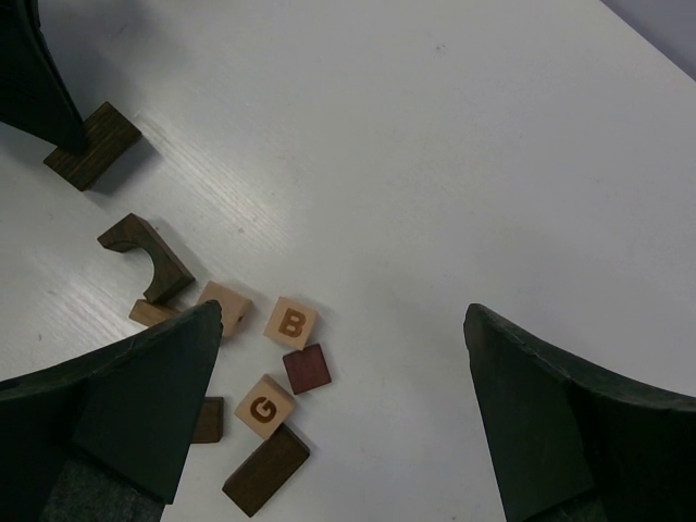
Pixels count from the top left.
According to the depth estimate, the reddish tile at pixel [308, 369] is 31.6 cm from the camera.
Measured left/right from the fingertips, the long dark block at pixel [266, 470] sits 5.9 cm to the left.
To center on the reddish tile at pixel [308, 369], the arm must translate left.
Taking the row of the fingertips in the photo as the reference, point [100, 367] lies below it.
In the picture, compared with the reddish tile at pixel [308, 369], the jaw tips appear higher.
